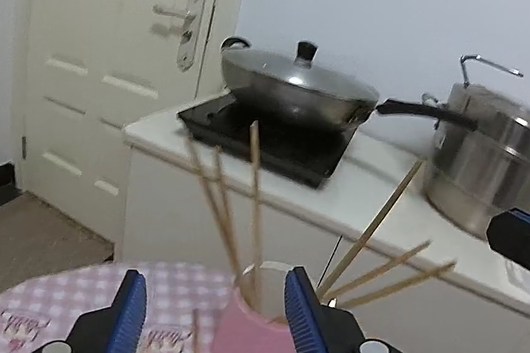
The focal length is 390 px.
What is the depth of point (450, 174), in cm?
59.8
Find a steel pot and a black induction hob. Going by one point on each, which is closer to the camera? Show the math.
Steel pot: pixel (493, 168), depth ≈ 52.5 cm
Black induction hob: pixel (301, 154), depth ≈ 62.1 cm
Depths: 52.5 < 62.1
Closer to the camera: steel pot
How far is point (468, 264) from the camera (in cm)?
49.7
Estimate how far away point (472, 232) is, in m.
0.57
